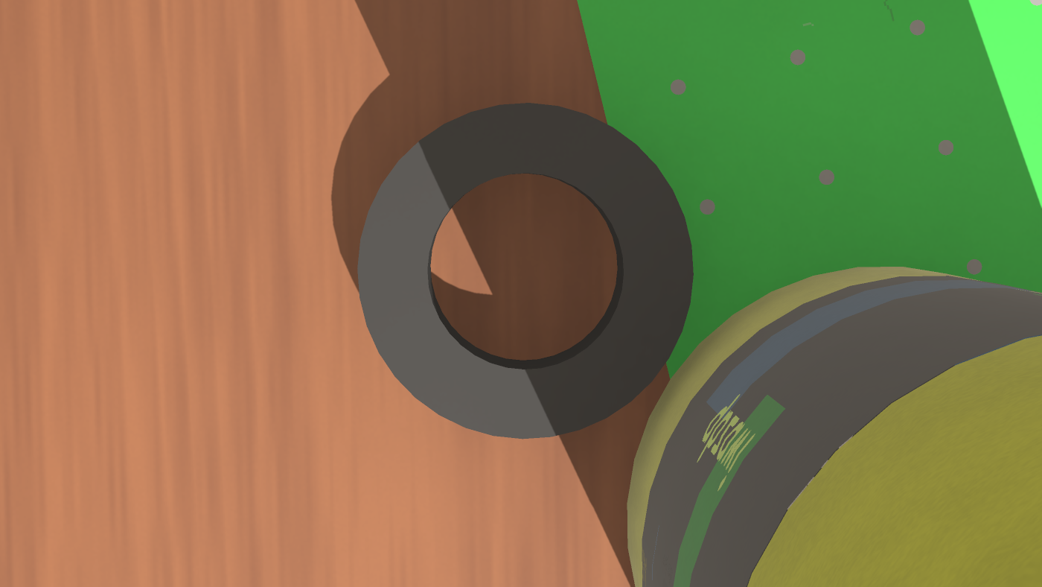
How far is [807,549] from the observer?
216 mm

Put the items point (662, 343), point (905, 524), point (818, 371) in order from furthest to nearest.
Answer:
point (662, 343)
point (818, 371)
point (905, 524)

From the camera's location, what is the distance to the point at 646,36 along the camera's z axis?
1.270ft

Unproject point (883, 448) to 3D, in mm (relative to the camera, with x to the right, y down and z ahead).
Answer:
(35, 15, 220)

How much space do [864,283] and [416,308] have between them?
7.3 cm

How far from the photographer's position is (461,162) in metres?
0.369

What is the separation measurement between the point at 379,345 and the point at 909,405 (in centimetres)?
15.5

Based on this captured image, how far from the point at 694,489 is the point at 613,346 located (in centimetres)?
7.3

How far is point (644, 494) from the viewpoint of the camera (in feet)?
1.179

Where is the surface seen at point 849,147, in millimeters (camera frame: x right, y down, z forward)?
(56, -25, 388)

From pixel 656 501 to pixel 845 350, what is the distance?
0.063 m

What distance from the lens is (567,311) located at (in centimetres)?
39.0

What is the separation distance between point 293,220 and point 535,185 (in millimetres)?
42

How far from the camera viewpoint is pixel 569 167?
36.9 centimetres

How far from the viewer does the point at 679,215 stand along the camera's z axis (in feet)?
1.212

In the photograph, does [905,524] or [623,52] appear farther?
[623,52]

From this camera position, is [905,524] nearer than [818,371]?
Yes

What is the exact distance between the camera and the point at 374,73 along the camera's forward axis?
0.387 metres

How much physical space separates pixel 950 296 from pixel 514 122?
0.313ft

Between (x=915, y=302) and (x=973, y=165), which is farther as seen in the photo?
(x=973, y=165)

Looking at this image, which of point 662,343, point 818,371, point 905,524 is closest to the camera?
point 905,524

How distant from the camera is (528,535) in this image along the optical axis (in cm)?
39.2

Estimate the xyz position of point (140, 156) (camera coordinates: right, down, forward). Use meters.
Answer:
(-0.065, -0.023, 0.387)
